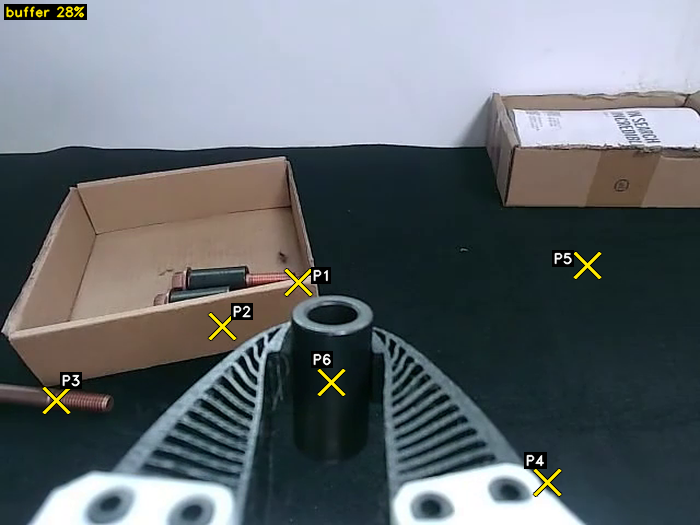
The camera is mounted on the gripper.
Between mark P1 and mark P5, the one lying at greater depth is mark P5.
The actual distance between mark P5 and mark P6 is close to 27.2 centimetres.
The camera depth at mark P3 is 25.4 centimetres.
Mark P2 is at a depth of 26.8 centimetres.
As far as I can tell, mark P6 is 11.8 centimetres from the camera.
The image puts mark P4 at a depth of 21.9 centimetres.
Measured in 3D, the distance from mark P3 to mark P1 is 13.6 centimetres.
